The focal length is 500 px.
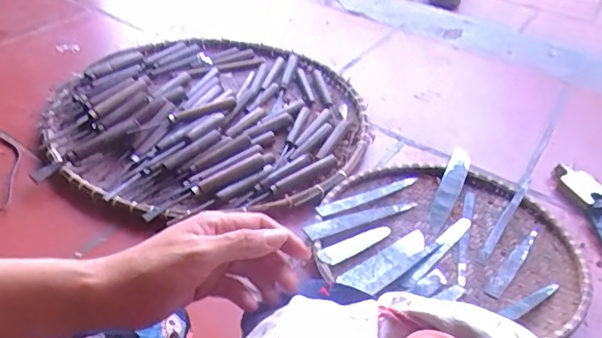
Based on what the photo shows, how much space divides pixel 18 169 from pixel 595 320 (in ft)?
2.586

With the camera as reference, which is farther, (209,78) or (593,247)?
(209,78)

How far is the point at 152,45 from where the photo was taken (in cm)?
100.3

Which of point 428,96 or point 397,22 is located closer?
point 428,96

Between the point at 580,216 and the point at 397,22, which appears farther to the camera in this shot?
the point at 397,22

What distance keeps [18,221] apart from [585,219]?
2.543 ft

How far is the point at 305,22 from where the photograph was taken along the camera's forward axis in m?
1.155

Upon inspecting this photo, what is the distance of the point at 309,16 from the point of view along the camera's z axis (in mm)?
1162

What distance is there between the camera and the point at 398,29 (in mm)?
1050

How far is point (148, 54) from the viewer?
3.197 feet

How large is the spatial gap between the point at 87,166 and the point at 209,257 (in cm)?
49.9

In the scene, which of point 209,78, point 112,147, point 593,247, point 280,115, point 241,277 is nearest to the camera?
point 241,277

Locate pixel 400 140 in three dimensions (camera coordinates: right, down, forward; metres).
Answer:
(0.166, -0.048, 0.836)

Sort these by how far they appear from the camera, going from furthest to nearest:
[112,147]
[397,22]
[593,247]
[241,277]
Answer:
[397,22]
[112,147]
[593,247]
[241,277]

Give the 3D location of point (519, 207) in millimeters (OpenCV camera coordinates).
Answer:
(313, 55, 714)

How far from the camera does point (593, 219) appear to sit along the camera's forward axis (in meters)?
0.702

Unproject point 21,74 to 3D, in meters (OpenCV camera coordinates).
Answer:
(-0.518, -0.175, 0.928)

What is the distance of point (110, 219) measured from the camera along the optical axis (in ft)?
2.140

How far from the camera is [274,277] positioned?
14.31 inches

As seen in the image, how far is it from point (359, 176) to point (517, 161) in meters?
0.314

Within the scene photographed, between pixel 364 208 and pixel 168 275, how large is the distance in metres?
0.427

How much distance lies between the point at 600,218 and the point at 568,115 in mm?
203

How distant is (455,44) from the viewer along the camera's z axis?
108.4cm
